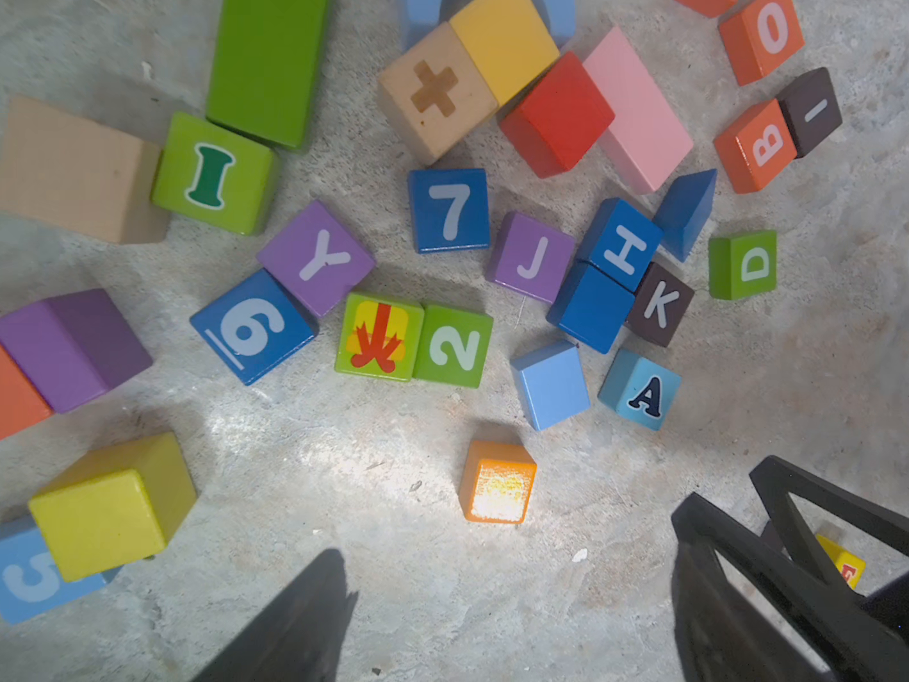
**How far ahead of the fingertips, in the direction they point, is the yellow block at (x=109, y=512)? I need it in mm. Leave out the unit.**
32

**Is the yellow block at (x=109, y=512) left or right of the robot hand?**
left

